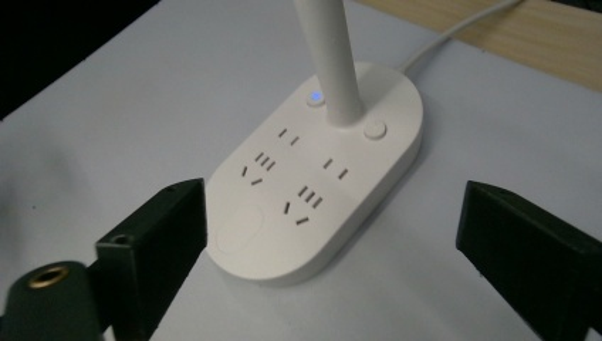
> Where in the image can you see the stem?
(x=334, y=57)
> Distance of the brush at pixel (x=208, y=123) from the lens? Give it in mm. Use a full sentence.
I don't see any brush in this image.
